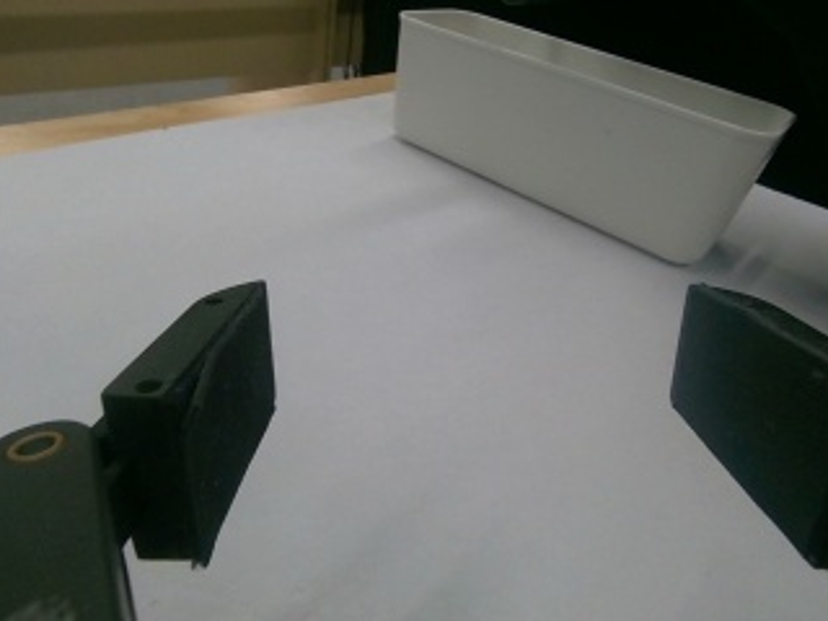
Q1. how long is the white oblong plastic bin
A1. It comes to about 26.1 cm.

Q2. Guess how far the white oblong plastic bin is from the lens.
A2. About 34.9 cm from the camera.

